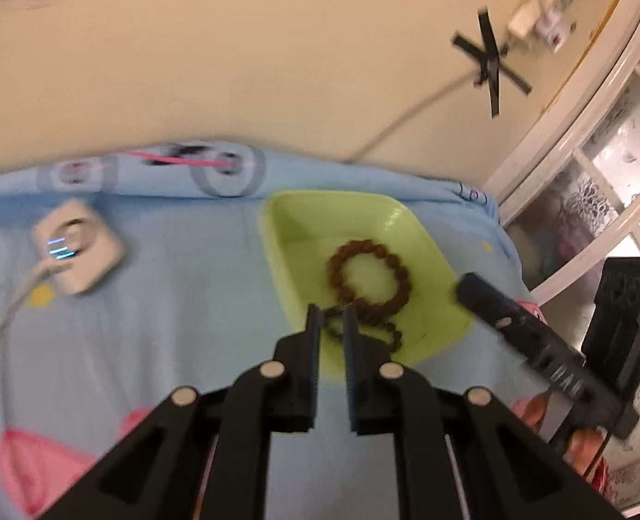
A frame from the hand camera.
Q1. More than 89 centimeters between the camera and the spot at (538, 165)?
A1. No

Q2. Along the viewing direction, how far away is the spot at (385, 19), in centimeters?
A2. Looks like 20.2 centimeters.

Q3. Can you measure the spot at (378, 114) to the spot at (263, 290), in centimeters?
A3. Around 24.6 centimeters.

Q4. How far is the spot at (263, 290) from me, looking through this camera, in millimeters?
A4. Looks like 241 millimeters.

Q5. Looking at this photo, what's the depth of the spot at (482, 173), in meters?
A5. I'd estimate 0.513 meters.

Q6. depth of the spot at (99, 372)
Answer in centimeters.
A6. Approximately 14.6 centimeters.

